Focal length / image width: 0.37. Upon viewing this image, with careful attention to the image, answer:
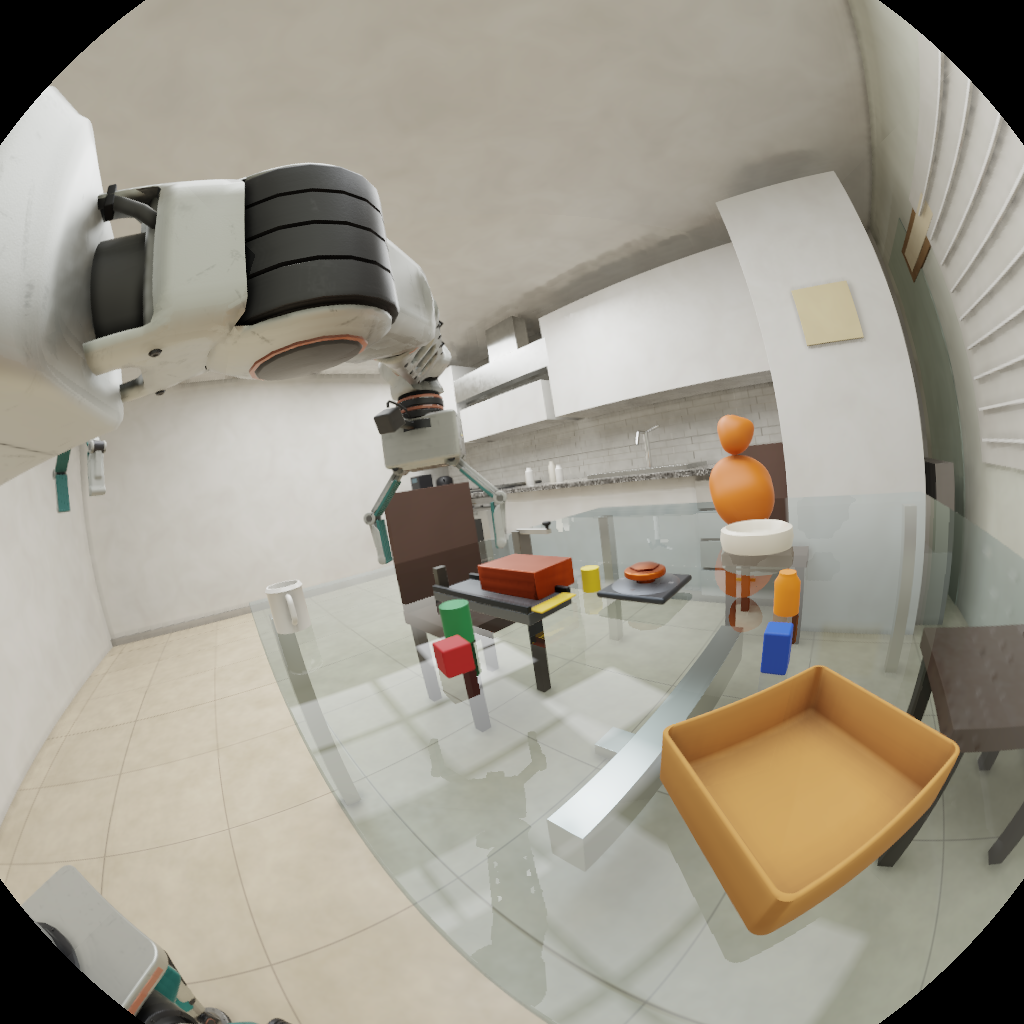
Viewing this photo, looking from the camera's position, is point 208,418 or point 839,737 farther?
point 208,418

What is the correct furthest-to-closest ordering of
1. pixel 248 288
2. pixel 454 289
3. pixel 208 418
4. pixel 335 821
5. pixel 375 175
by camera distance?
pixel 208 418 > pixel 454 289 > pixel 375 175 > pixel 335 821 > pixel 248 288

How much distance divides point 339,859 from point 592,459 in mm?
3502

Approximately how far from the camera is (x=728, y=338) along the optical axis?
202.4 centimetres

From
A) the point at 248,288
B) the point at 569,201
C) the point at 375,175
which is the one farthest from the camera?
the point at 569,201

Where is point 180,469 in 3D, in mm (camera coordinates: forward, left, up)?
(2999, 3598, 461)

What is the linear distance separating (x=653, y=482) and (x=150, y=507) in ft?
15.904

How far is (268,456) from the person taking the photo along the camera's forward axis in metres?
3.734

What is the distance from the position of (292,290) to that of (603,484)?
2832 mm

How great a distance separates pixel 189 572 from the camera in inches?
119.68

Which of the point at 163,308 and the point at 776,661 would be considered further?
the point at 776,661

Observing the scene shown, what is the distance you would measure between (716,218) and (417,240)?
2120 millimetres

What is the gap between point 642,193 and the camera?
5.526ft

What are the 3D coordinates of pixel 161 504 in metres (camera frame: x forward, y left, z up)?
(2.839, 3.752, 0.080)

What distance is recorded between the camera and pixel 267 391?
145.44 inches

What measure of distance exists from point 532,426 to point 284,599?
10.639ft

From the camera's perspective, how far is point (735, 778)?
194 mm

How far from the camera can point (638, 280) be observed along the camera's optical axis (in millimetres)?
2375

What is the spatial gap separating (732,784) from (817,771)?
0.068 m

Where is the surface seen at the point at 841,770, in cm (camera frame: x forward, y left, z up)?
(15.2, -23.7, -18.6)

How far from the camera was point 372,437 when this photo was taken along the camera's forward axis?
4664mm

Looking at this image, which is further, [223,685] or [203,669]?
[203,669]

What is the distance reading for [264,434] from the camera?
3.694 m
